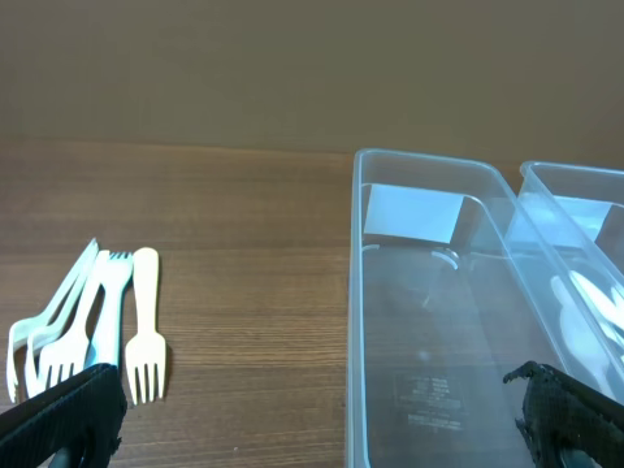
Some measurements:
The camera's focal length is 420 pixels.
Checking the spot at pixel x=164, y=303 against the spot at pixel x=220, y=404, the one with less depth is the spot at pixel x=220, y=404.
Seen from the camera, of the spot at pixel x=424, y=284 and the spot at pixel x=300, y=103 the further one is the spot at pixel x=300, y=103.
Judging by eye, the spot at pixel x=89, y=138 is 58.8 centimetres from the camera.
In this image, the depth of the spot at pixel x=356, y=24 is roughly 52.2 centimetres.
